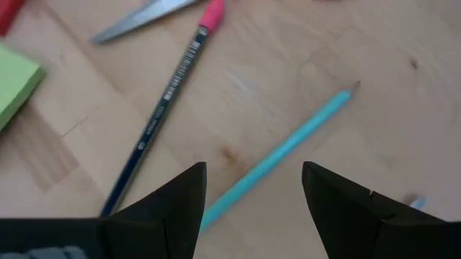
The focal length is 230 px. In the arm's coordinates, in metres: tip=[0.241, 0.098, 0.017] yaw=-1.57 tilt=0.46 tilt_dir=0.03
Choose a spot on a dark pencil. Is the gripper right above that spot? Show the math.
Dark pencil: pixel (169, 93)
Where the gripper would land: (249, 167)
Error right in the image ~ -0.049 m
Error up in the image ~ 0.046 m
Image right, in the arm's axes = (cos(yaw), sin(yaw)) = (cos(-1.57), sin(-1.57)) = (0.001, -1.000)
Image up, in the arm's axes = (-sin(yaw), cos(yaw)) = (1.000, 0.001)
Move = error right * image right + error up * image up = -0.049 * (0.001, -1.000) + 0.046 * (1.000, 0.001) = (0.046, 0.049) m
Target = tip + move = (0.241, 0.098) + (0.046, 0.049) = (0.287, 0.147) m
Length of the move = sqrt(0.046**2 + 0.049**2) = 0.067 m
Lined up (within 0.02 m)? 0.067 >= 0.02, so no
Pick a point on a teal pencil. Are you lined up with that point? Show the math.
Teal pencil: pixel (289, 150)
Where the gripper would land: (249, 167)
Error right in the image ~ 0.024 m
Error up in the image ~ 0.010 m
Image right, in the arm's axes = (cos(yaw), sin(yaw)) = (cos(-1.57), sin(-1.57)) = (0.001, -1.000)
Image up, in the arm's axes = (-sin(yaw), cos(yaw)) = (1.000, 0.001)
Move = error right * image right + error up * image up = 0.024 * (0.001, -1.000) + 0.010 * (1.000, 0.001) = (0.010, -0.024) m
Target = tip + move = (0.241, 0.098) + (0.010, -0.024) = (0.251, 0.074) m
Length of the move = sqrt(0.010**2 + (-0.024)**2) = 0.026 m
Lined up (within 0.02 m)? 0.026 >= 0.02, so no
